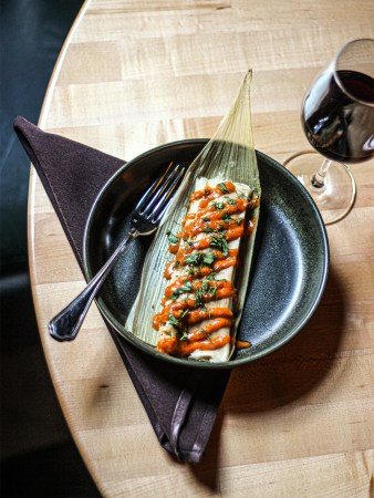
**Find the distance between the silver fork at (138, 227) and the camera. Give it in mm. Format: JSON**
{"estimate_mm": 778}

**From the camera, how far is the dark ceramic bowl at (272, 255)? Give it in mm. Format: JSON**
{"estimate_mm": 785}

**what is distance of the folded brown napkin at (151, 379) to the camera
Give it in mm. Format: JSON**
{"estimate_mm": 727}

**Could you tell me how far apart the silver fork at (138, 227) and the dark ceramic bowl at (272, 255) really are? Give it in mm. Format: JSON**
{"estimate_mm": 124}

